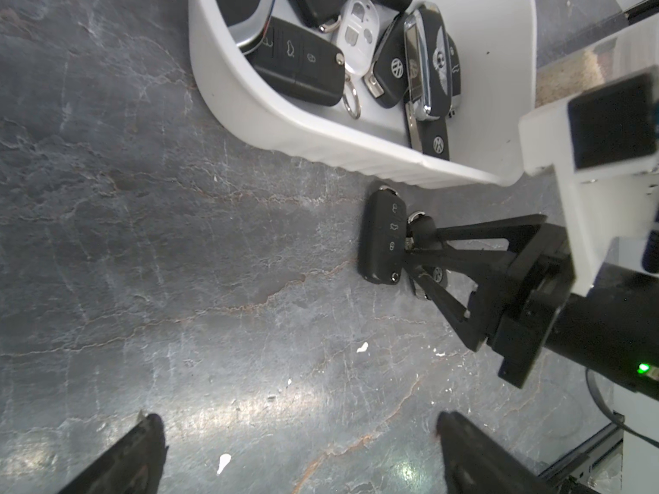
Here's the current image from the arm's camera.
Q1. what's the side-to-side gap from the fingers to the white storage box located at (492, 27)
(1) left 15.3 cm
(2) right 15.3 cm
A1. (2)

Q2. How much more must the gripper move forward for its fingers to be level with the white storage box?
(1) 22.2 cm
(2) 10.9 cm
A2. (1)

